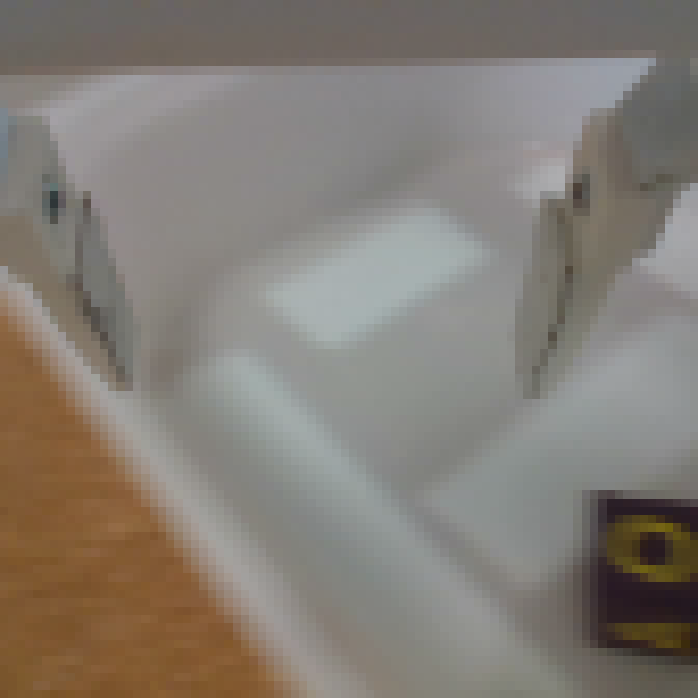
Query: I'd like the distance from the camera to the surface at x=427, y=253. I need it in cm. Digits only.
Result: 27.3
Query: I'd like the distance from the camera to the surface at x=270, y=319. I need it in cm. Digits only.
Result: 26.4
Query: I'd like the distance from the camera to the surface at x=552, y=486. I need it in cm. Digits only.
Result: 22.8
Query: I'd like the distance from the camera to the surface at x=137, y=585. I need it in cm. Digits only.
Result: 22.1
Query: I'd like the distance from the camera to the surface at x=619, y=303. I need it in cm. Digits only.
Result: 25.8
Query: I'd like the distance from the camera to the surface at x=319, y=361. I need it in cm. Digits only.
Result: 25.5
